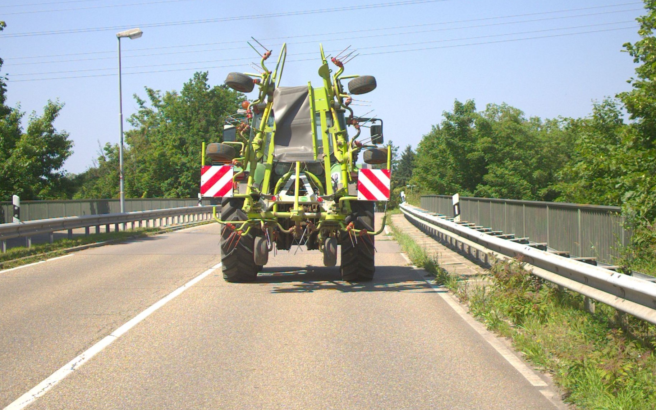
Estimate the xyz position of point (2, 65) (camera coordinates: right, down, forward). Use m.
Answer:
(-8.62, -3.66, 32.57)

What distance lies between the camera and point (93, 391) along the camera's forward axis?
8.66 metres

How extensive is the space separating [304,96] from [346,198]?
59.7 inches

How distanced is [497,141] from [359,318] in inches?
1854

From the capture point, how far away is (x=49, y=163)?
171 feet

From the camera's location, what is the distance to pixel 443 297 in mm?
15605

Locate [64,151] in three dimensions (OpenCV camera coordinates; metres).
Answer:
(-11.46, -2.31, 53.50)

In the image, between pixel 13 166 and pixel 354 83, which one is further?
pixel 13 166

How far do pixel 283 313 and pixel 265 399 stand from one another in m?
5.20

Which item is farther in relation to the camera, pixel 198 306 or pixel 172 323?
pixel 198 306

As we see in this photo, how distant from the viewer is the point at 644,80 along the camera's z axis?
18505 mm

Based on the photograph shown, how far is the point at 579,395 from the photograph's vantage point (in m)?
8.33

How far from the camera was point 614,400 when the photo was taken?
7.66 m

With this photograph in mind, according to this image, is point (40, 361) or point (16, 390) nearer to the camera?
point (16, 390)

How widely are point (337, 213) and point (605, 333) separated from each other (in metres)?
7.02

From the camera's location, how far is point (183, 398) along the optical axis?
835 centimetres

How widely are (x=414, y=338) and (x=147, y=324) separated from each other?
114 inches

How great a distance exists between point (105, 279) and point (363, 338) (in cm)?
780

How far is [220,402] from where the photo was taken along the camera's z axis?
27.2 ft

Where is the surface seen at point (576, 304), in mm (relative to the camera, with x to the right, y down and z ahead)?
(2485, 989, 12358)

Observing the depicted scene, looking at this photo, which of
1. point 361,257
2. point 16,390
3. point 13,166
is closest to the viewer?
point 16,390

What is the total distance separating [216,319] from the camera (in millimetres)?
13191

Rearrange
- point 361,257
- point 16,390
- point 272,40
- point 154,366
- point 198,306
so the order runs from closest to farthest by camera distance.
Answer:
1. point 16,390
2. point 154,366
3. point 198,306
4. point 272,40
5. point 361,257
